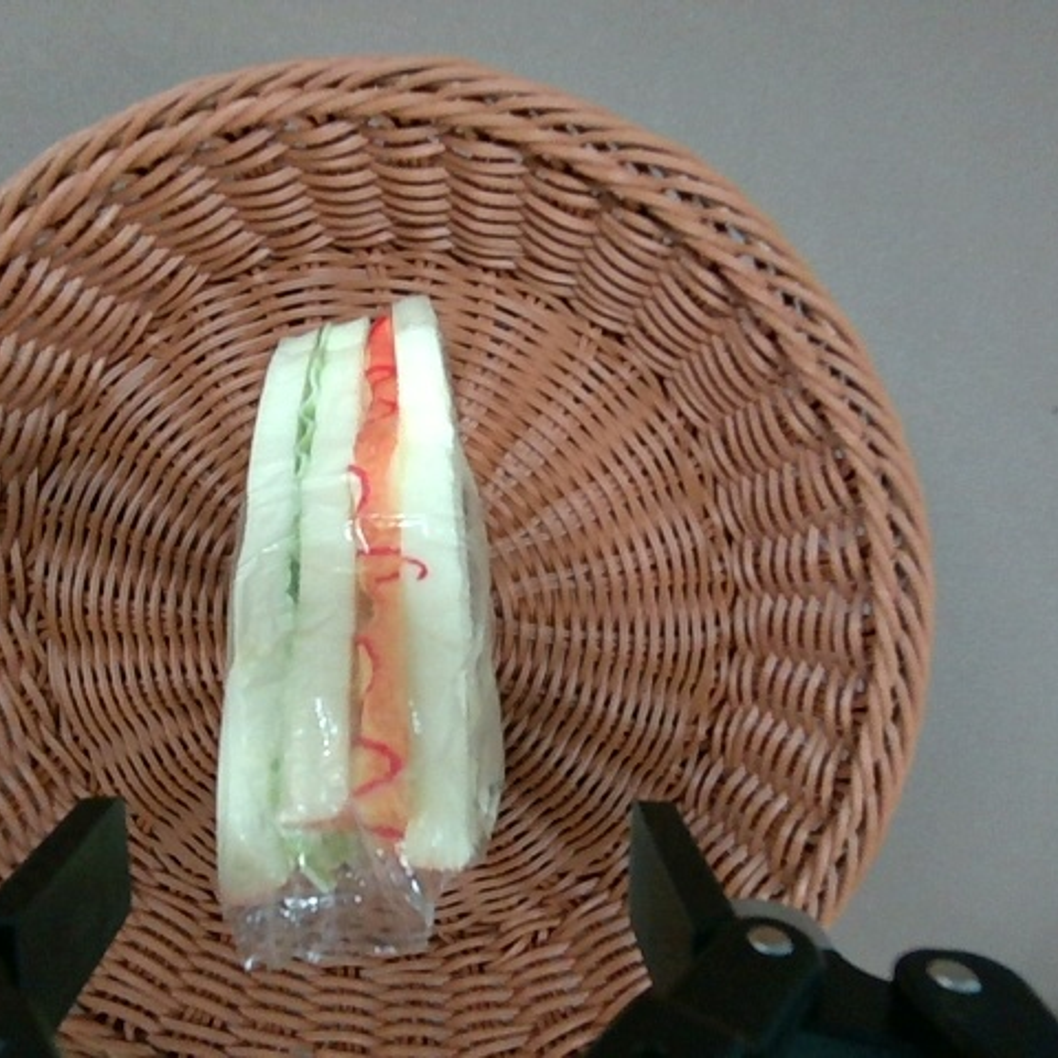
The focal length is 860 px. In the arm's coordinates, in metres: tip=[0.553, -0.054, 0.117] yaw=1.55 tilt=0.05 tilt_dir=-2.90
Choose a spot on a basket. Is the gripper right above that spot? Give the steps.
Basket: at (691, 457)
Going straight down, the gripper lands at: (385, 814)
Error right in the image ≈ 0.086 m
Error up in the image ≈ 0.065 m
Image right, in the arm's axes = (cos(yaw), sin(yaw)) = (cos(1.55), sin(1.55)) = (0.021, 1.000)
Image up, in the arm's axes = (-sin(yaw), cos(yaw)) = (-1.000, 0.021)
Move = error right × image right + error up × image up = 0.086 × (0.021, 1.000) + 0.065 × (-1.000, 0.021) = (-0.063, 0.087) m
Target = tip + move = (0.553, -0.054) + (-0.063, 0.087) = (0.490, 0.033) m
Length of the move = √((-0.063)² + 0.087²) = 0.107 m
Lined up (within 0.02 m)? 0.107 ≥ 0.02, so no
